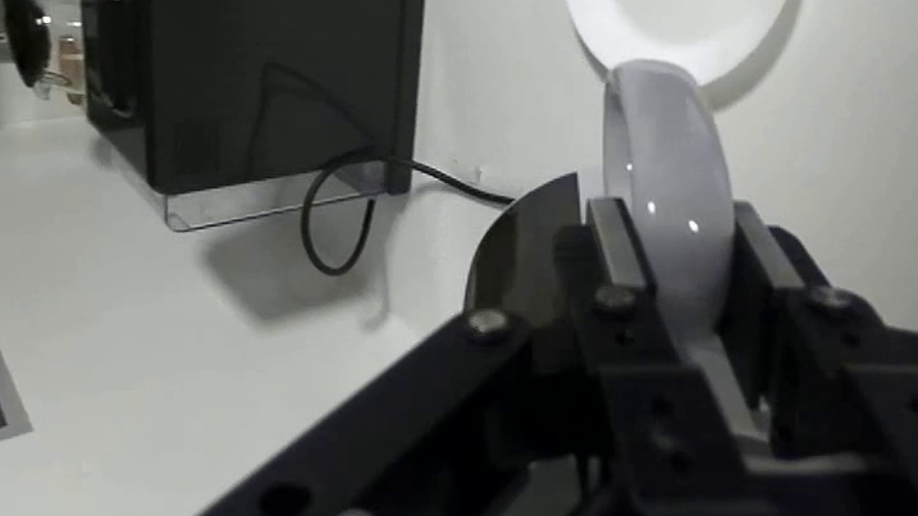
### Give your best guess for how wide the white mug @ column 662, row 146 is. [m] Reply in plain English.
The white mug @ column 662, row 146 has a width of 0.02 m.

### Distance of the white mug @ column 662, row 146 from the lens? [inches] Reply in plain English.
Relative to the camera, the white mug @ column 662, row 146 sits at a depth of 6 in.

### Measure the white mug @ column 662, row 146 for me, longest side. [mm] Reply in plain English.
Taking its longest dimension, the white mug @ column 662, row 146 measures about 59 mm.

